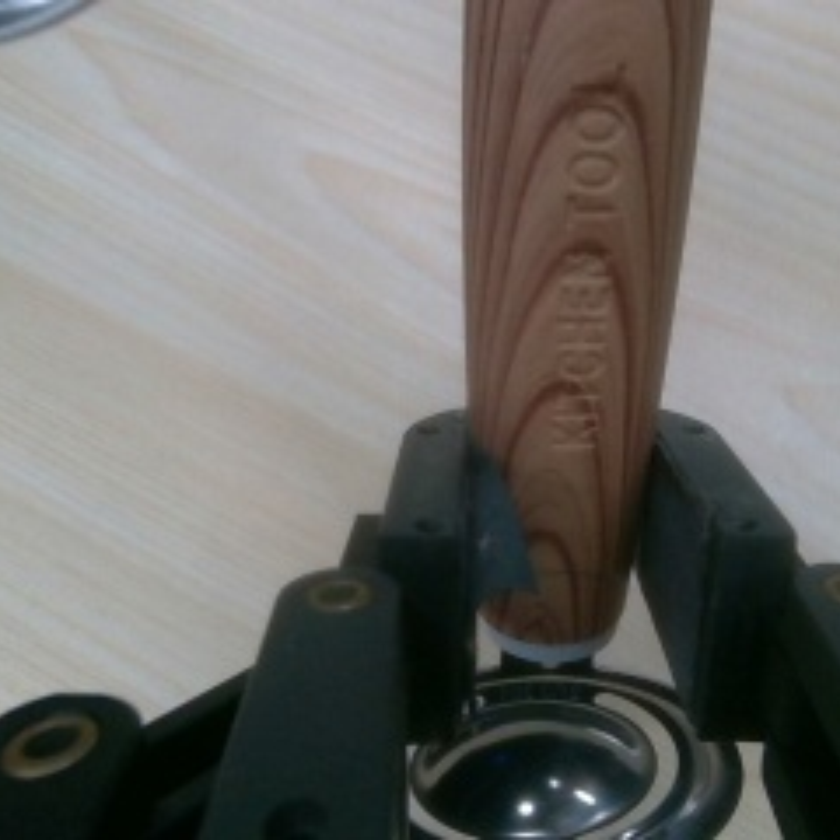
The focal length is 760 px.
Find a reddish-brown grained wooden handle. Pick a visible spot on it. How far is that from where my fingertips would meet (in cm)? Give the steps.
Where the fingertips would meet: at (545, 464), depth ≈ 11.2 cm
Reddish-brown grained wooden handle: at (586, 299), depth ≈ 8.2 cm
Ahead = object depth − fingertip depth = 8.2 − 11.2 = -3.0 cm
Right of the fingertips ≈ 0.2 cm
Down from the fingertips ≈ -1.9 cm
Total distance = √(ahead² + right² + down²) = √((-3.0)² + 0.2² + (-1.9)²) = 3.6 cm
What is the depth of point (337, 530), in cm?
19.8
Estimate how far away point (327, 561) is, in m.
0.197
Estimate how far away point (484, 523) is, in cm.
9.1
